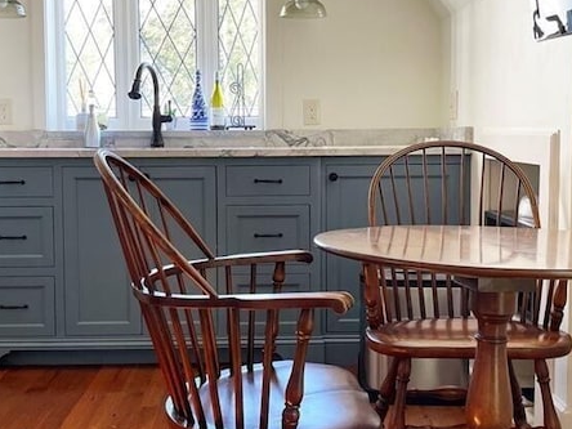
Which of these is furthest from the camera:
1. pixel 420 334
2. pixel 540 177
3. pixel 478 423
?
pixel 540 177

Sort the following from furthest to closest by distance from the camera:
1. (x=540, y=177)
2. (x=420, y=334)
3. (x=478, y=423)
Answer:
(x=540, y=177) > (x=420, y=334) > (x=478, y=423)

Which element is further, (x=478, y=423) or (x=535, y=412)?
(x=535, y=412)

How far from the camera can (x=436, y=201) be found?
3.15 m

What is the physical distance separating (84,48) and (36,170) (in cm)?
93

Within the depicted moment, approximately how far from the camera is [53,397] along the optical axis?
9.10 ft

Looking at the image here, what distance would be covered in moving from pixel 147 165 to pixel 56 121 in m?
0.82

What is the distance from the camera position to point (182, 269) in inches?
54.4

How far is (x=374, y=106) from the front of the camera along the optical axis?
11.7ft

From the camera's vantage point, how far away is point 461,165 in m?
3.00

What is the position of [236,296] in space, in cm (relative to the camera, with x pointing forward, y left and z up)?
(132, 9, -15)

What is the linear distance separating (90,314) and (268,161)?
972mm

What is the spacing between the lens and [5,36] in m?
3.44

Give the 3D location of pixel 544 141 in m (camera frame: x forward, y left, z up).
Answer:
(2.28, -0.78, 0.22)

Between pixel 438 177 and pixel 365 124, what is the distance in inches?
23.7

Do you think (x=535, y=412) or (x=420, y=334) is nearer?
(x=420, y=334)

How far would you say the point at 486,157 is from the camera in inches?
106

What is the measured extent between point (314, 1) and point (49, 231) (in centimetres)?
149

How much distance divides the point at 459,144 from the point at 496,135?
0.59 metres

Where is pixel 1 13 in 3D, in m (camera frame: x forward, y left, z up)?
(3.14, 1.22, 0.86)

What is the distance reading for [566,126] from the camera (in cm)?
215

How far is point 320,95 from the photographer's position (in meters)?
3.54
